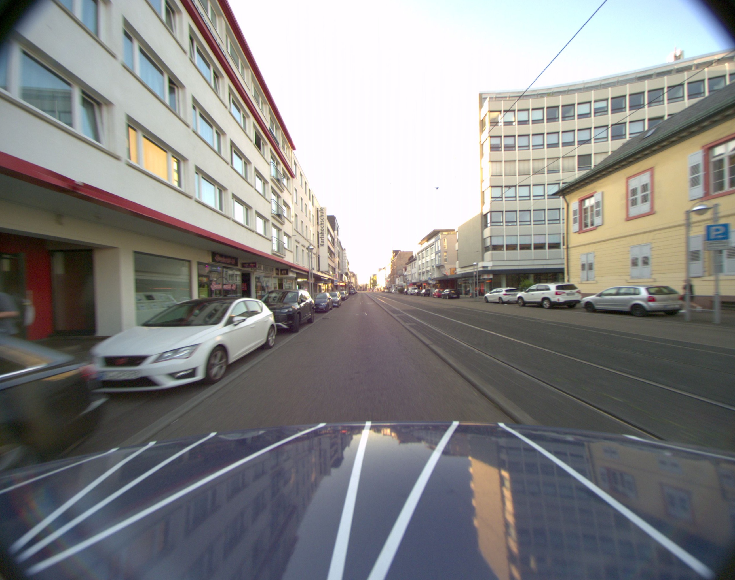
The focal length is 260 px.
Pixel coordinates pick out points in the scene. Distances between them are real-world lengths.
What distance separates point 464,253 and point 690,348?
36782 millimetres

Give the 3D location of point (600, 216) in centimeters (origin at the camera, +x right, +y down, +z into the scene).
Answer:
(1572, -519, 1755)

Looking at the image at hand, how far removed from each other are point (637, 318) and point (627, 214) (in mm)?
8029

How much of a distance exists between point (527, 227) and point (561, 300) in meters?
20.4

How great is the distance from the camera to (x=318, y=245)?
40.2 meters

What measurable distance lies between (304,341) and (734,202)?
19160mm

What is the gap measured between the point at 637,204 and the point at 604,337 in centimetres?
1342

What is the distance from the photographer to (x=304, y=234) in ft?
99.6

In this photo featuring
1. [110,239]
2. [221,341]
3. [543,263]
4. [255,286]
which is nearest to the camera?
[221,341]

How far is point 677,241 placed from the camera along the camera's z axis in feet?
43.8

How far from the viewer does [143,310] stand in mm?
8527

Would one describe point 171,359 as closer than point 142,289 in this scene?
Yes

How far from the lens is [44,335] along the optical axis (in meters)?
7.05

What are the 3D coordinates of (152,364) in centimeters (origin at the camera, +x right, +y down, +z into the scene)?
(-306, 101, 364)

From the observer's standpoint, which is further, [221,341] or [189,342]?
[221,341]

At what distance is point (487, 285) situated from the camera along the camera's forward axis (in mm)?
35336

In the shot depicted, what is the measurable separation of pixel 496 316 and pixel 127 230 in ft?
49.1

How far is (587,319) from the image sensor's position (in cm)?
1238

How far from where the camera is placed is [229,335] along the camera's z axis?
5003 mm

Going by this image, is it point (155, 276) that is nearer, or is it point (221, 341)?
point (221, 341)

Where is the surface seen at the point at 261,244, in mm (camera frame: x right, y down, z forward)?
(-7198, -3259, 17304)

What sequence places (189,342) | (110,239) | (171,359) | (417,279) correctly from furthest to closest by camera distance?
(417,279), (110,239), (189,342), (171,359)

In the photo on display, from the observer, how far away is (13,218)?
5009 mm
